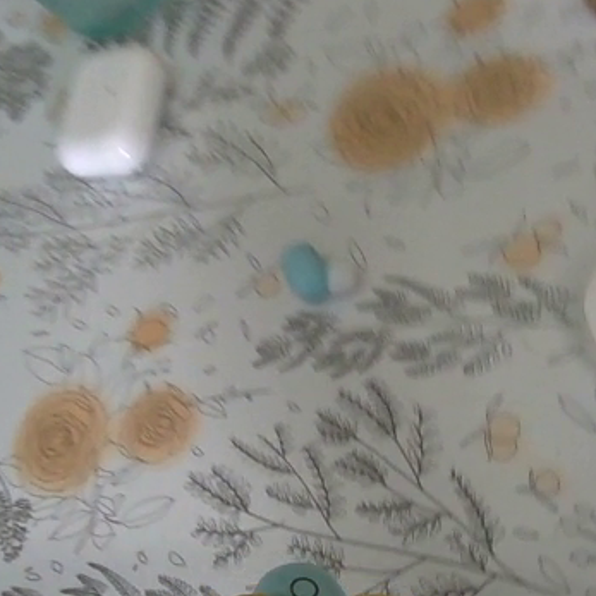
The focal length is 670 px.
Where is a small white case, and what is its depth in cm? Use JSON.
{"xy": [115, 100], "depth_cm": 27.3}
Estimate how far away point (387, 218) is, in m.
0.240
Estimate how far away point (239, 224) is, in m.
0.260
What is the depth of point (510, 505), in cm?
19.7
